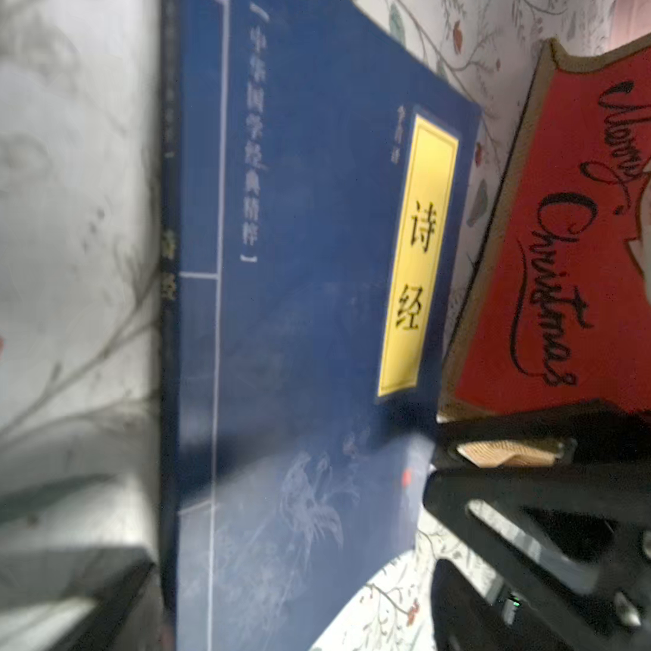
Would moving the gripper ahead by 30 millimetres leave its fingertips short of the navy book? Reply YES or NO.
YES

Is the navy book sitting left or right of the yellow label in the photo?
left

